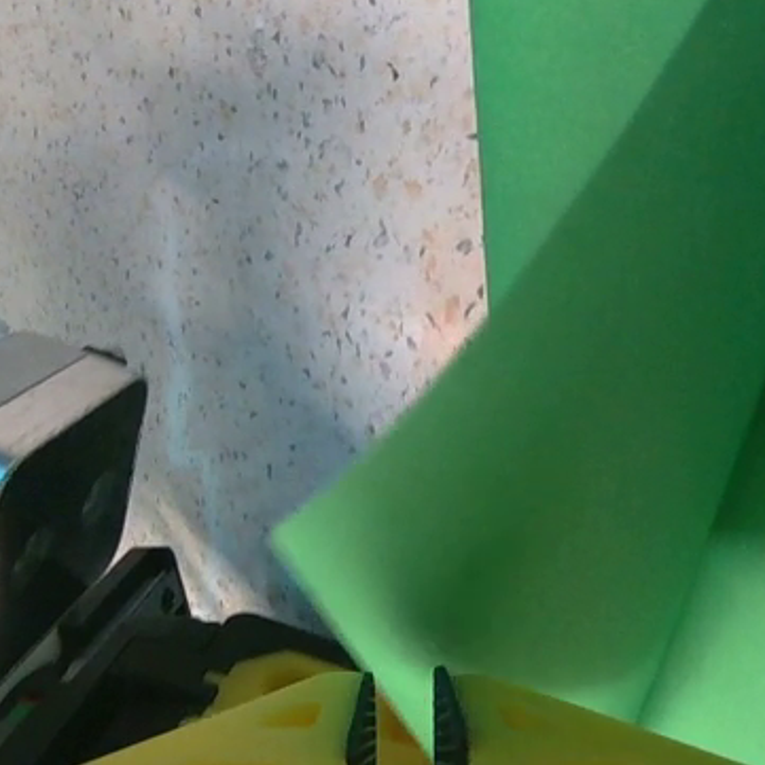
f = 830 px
Prompt: Side of the green paper at pixel (513, 539) with respect to the end effector: left or right?
Response: Right.

Prompt: What vertical jog, in the tool frame, puts the fingertips in line with the green paper at pixel (513, 539)?
Response: Up: 19 mm.

Prompt: remaining TCP advance to the green paper at pixel (513, 539)?
Response: 6 mm.

